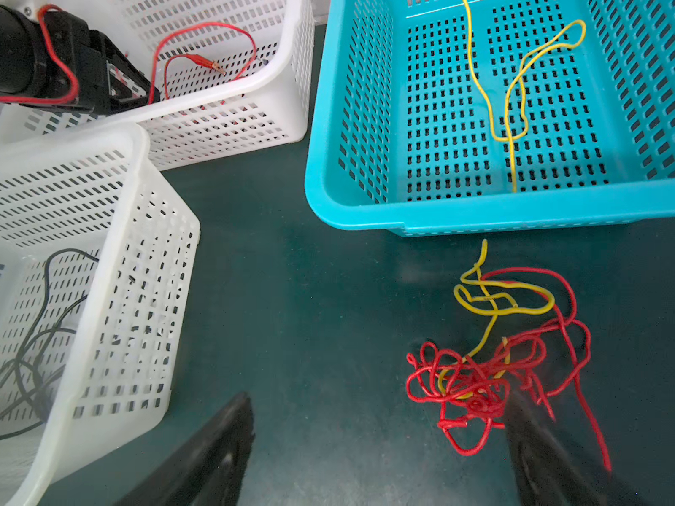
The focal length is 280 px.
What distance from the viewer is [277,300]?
0.919 feet

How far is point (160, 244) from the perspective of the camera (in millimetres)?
275

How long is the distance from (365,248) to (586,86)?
250mm

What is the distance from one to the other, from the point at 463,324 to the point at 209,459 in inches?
7.28

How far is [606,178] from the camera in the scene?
0.202 metres

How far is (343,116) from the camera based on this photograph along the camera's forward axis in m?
0.205

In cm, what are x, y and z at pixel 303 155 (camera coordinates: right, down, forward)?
(-3.7, -10.4, 33.1)

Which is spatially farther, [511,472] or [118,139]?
[118,139]

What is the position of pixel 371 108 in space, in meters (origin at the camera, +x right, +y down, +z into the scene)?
(0.032, -0.121, 0.249)

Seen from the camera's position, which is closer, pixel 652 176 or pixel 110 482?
pixel 652 176

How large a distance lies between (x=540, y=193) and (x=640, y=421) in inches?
6.27

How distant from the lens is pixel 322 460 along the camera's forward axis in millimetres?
221

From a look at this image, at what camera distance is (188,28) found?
43.5cm

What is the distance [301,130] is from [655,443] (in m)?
0.372

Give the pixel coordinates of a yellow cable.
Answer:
(511, 87)

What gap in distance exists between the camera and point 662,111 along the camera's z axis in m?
0.167

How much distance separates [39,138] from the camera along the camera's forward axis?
30.2 centimetres

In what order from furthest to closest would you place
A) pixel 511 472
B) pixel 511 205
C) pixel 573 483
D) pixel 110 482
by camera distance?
pixel 110 482 → pixel 511 472 → pixel 511 205 → pixel 573 483
